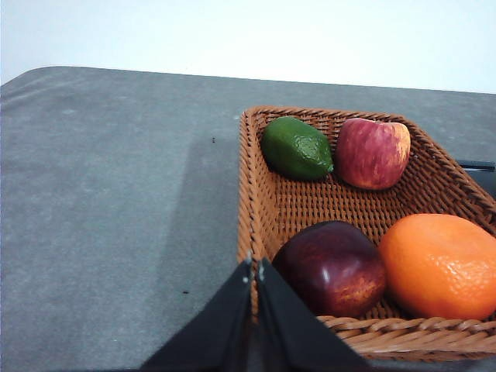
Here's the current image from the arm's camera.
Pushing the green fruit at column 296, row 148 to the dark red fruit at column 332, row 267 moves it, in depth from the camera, closer
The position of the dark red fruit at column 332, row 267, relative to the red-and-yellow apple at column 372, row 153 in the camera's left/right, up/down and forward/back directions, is 65 mm to the left, 76 mm down and 134 mm back.
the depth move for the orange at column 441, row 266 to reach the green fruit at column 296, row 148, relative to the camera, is farther
